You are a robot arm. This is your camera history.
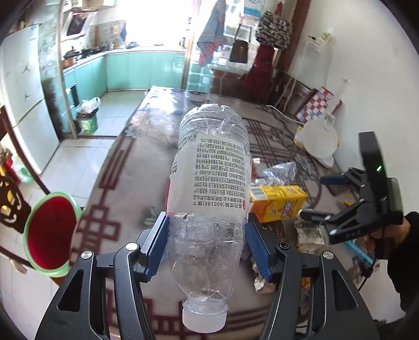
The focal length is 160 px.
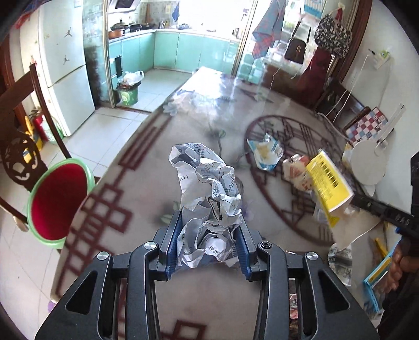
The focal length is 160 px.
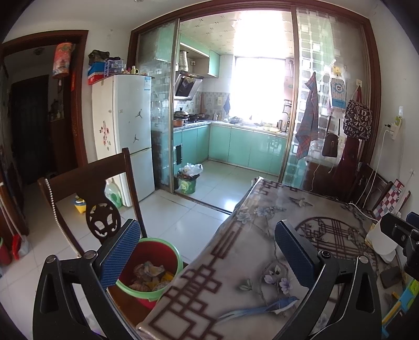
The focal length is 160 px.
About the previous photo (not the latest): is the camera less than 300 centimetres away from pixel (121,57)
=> Yes
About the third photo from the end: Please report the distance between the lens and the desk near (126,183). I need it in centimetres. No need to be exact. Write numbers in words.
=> Thirty-two centimetres
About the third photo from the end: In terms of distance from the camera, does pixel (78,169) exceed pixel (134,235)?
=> Yes
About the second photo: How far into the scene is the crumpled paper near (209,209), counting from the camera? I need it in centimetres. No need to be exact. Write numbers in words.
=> Ten centimetres
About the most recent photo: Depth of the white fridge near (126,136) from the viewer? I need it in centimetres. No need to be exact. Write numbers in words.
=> One hundred forty-three centimetres
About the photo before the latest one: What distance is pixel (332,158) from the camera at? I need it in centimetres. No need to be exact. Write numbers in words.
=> Forty-two centimetres
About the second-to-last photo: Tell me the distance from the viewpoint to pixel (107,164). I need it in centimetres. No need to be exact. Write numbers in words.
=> One hundred ten centimetres
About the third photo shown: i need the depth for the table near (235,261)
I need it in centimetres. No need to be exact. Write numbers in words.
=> Forty centimetres
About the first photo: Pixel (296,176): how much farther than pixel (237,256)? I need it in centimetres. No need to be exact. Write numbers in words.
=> Thirty-five centimetres
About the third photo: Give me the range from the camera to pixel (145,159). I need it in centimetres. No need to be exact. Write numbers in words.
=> One hundred seventy-six centimetres
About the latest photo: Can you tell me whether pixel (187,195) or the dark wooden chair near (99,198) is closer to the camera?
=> The dark wooden chair near (99,198)
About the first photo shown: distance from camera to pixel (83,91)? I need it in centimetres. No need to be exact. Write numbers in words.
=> One hundred fifty-one centimetres
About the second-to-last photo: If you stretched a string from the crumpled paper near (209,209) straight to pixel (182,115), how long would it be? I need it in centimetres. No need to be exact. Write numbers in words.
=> Thirty-three centimetres
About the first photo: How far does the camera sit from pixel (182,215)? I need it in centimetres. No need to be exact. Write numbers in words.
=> Nine centimetres
